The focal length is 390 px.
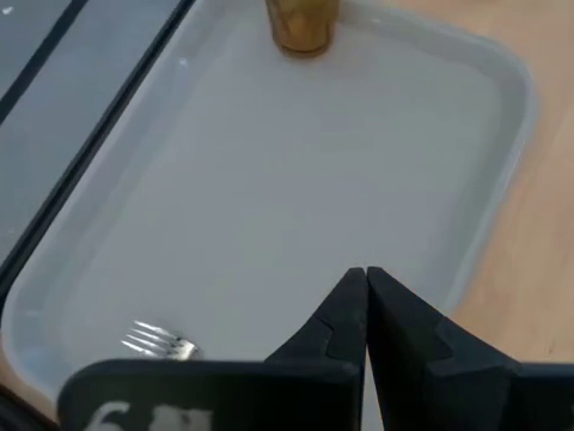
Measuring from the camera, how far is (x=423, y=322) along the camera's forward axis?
2.76 inches

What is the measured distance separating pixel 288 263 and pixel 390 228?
9.6 cm

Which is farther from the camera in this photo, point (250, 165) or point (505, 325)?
point (250, 165)

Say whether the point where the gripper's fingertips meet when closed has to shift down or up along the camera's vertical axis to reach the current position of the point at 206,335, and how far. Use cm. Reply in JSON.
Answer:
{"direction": "down", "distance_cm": 8.4}

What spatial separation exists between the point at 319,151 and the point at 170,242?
164mm

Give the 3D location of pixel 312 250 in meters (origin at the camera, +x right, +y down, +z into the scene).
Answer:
(0.024, 0.032, 0.346)

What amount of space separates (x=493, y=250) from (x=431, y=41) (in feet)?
0.70

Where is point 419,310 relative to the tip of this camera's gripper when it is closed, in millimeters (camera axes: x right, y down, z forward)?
(6, -1, -33)

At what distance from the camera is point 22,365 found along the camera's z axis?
1.124ft

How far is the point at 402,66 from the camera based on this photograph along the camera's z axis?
37.9 cm

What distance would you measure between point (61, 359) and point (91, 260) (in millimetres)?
90

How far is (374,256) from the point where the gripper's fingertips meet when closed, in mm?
233

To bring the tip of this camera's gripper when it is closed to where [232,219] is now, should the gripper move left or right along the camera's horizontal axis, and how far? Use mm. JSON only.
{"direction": "left", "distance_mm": 70}

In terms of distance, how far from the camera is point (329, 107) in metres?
0.38

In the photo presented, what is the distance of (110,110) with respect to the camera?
412 mm

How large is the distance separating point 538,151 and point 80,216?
1.410 feet

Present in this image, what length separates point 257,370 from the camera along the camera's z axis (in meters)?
0.04

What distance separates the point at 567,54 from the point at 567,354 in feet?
0.92

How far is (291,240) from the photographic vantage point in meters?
0.35

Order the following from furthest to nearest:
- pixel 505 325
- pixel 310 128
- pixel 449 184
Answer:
pixel 310 128, pixel 449 184, pixel 505 325

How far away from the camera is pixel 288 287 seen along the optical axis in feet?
1.12

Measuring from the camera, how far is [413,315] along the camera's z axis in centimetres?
7.3

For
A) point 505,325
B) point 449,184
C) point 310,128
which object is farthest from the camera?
point 310,128

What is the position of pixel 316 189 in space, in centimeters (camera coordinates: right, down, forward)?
(2.8, -2.4, 36.1)

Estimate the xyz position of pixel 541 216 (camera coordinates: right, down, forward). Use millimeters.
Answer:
(221, 0, 316)

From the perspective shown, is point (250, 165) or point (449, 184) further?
point (250, 165)

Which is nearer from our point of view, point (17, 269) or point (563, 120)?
point (563, 120)
